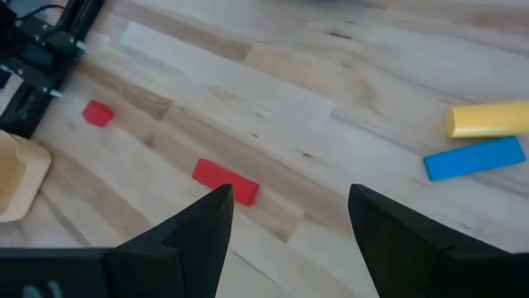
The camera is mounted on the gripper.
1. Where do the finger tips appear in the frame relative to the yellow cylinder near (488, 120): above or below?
In the frame, the finger tips are below the yellow cylinder near (488, 120).
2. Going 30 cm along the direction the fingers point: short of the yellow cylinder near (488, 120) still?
No
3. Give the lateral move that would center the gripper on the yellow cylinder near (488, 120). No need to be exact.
It's 19 cm right.
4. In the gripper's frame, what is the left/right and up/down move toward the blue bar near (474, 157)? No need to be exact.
Go 18 cm right and 4 cm down.
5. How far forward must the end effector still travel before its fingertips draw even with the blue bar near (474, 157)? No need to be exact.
About 13 cm, forward only.
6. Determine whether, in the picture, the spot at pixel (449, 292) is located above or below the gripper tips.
In the picture, the spot at pixel (449, 292) is below the gripper tips.
